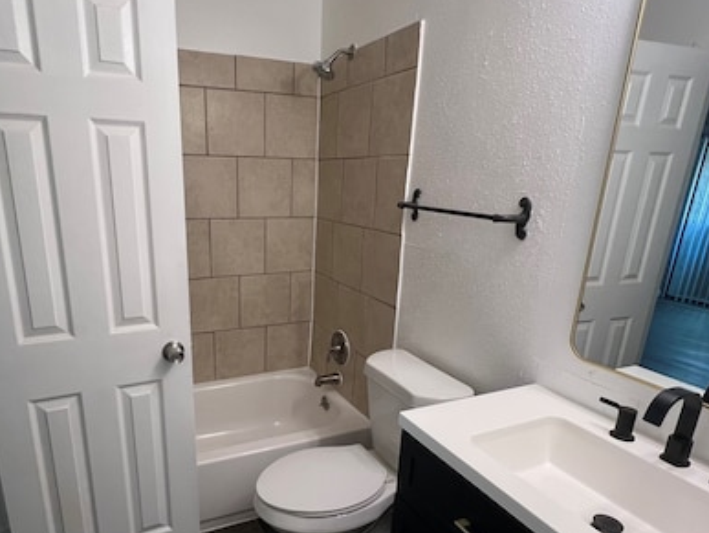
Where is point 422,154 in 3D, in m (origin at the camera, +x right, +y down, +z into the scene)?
(0.21, -0.37, 1.76)

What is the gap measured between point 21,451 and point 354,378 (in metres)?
1.38

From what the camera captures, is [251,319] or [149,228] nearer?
[149,228]

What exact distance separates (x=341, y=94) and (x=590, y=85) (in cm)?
121

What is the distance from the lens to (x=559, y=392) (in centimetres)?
132

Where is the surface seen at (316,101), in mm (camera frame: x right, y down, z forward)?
(-208, -778, 2445)

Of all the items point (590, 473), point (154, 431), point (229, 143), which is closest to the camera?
point (590, 473)

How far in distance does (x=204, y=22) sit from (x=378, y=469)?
1942 millimetres

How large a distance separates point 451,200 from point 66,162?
1.13m

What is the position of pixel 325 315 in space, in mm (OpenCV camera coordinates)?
(-165, 267, 2473)

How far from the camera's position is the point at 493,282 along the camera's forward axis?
4.93 ft

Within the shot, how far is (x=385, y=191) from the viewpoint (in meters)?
1.95

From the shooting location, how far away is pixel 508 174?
145cm

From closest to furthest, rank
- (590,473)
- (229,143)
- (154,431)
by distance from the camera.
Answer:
(590,473)
(154,431)
(229,143)

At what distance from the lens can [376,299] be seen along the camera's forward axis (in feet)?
6.66

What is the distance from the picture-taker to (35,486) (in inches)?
49.1

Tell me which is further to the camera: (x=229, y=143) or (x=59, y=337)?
(x=229, y=143)

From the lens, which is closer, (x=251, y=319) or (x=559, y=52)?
(x=559, y=52)

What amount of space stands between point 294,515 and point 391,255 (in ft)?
3.33

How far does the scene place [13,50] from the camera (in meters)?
1.10

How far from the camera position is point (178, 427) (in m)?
1.48

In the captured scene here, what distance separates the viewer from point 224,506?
183 cm

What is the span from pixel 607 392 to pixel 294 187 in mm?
1671
